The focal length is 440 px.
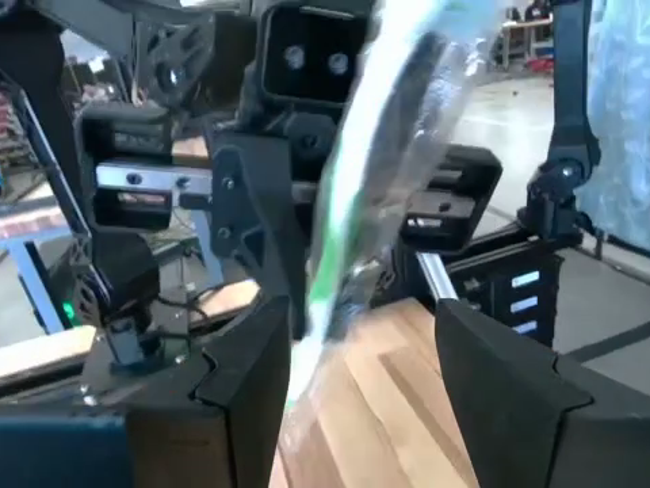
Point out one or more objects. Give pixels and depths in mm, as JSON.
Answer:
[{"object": "wrapped toothbrush", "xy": [355, 204], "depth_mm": 90}]

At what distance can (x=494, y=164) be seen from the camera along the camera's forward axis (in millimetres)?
194

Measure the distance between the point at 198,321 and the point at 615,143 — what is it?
7.061 feet

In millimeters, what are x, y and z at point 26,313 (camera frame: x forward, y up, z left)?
(2642, -426, 1822)

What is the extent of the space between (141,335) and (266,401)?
49.1cm

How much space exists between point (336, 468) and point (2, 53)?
0.465 metres

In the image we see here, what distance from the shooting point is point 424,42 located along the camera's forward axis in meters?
0.071

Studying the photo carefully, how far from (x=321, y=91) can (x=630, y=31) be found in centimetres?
221.1

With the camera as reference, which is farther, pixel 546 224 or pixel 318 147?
pixel 546 224

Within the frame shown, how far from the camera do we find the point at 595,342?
1654 millimetres

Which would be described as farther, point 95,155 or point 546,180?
point 546,180

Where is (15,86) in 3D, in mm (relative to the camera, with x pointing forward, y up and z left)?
(395, 144, 282)

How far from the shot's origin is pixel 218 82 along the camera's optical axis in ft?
0.869

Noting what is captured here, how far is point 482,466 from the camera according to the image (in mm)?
82

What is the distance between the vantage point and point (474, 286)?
0.618 meters

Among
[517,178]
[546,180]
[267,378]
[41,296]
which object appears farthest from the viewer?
[517,178]

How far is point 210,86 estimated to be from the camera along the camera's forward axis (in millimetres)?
265

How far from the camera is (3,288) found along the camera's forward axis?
307.5 centimetres
